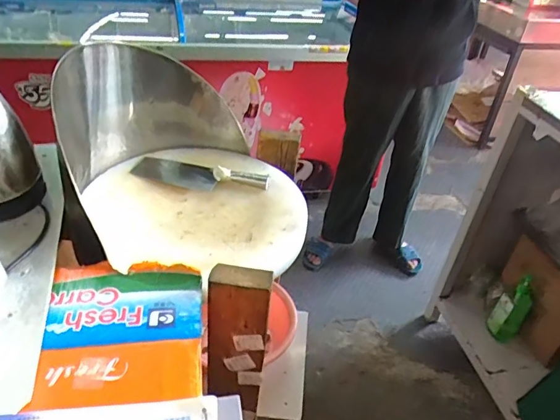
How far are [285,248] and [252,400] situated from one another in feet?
0.996

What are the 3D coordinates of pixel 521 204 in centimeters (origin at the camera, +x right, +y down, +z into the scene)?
(84.1, -1.8, 161.9)

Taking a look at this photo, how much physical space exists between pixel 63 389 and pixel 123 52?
64.1 cm

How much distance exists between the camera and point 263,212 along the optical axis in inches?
39.18

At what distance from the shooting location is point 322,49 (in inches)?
71.71

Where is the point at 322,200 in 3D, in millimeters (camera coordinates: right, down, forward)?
(218, -49, 2360)

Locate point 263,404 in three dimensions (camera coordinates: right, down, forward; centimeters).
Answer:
(-4.2, 49.9, 119.0)

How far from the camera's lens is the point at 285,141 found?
1.144 m

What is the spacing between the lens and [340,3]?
7.902 ft

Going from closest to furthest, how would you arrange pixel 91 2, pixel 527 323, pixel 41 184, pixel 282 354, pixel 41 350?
pixel 41 350 → pixel 41 184 → pixel 282 354 → pixel 527 323 → pixel 91 2

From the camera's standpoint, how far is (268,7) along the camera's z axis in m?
2.442

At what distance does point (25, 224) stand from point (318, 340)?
119.3 cm

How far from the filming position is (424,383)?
1.592 m

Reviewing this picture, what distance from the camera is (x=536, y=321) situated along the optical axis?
1551mm

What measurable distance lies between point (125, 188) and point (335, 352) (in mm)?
986

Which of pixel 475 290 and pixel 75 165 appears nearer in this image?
pixel 75 165

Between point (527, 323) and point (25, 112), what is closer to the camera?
point (527, 323)

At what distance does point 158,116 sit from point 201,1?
4.993ft

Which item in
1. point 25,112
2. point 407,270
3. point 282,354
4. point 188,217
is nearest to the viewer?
point 188,217

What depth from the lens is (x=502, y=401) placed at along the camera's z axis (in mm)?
1494

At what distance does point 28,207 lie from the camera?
84.2 centimetres

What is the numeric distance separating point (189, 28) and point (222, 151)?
5.661ft

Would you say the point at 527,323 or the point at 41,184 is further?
the point at 527,323
